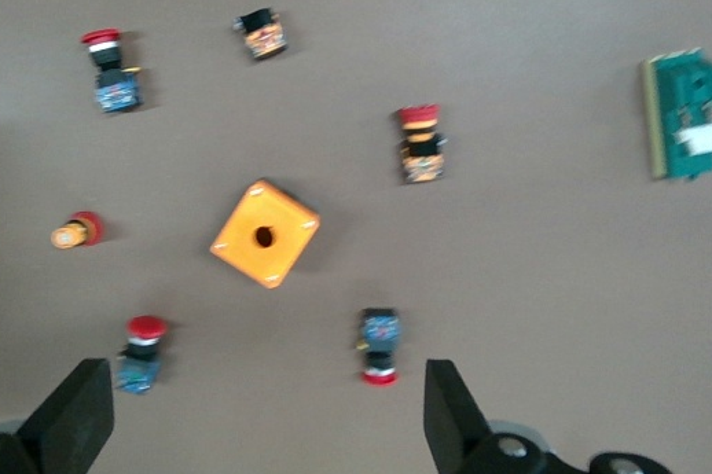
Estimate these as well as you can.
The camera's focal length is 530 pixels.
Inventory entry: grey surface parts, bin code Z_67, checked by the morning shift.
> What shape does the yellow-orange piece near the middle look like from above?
A square with rounded corners
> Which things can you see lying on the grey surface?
There is a yellow-orange piece with a dark hole, a green part at the right edge, and several small parts in mixes of red, black, blue and orange.
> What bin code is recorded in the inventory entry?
The recorded bin code is Z_67.
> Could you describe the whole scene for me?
Small, colourful parts are scattered across a plain grey surface, with a yellow-orange piece near the middle and a green one at the right edge. Two black gripper fingers reach in from the bottom of the view.
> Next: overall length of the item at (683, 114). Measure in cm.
Roughly 12.3 centimetres.
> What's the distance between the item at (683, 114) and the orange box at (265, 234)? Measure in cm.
Roughly 41.6 centimetres.
